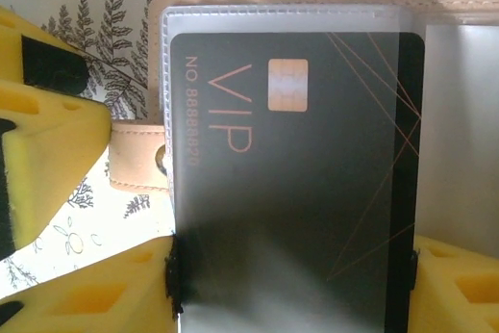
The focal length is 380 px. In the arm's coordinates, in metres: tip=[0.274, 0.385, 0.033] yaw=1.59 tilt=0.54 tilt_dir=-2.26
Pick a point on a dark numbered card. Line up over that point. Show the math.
Dark numbered card: at (296, 127)
Going straight down, the gripper lands at: (288, 255)
Gap right in the picture ≈ 0.006 m
Gap up in the picture ≈ 0.033 m
Picture right, in the arm's axes = (cos(yaw), sin(yaw)) = (cos(1.59), sin(1.59)) = (-0.019, 1.000)
Picture up, in the arm's axes = (-sin(yaw), cos(yaw)) = (-1.000, -0.019)
Move = gap right × picture right + gap up × picture up = 0.006 × (-0.019, 1.000) + 0.033 × (-1.000, -0.019) = (-0.033, 0.005) m
New position = tip + move = (0.274, 0.385) + (-0.033, 0.005) = (0.241, 0.390) m
Length of the move = √((-0.033)² + 0.005²) = 0.033 m
Lined up before moving (within 0.02 m)? 0.033 ≥ 0.02, so no
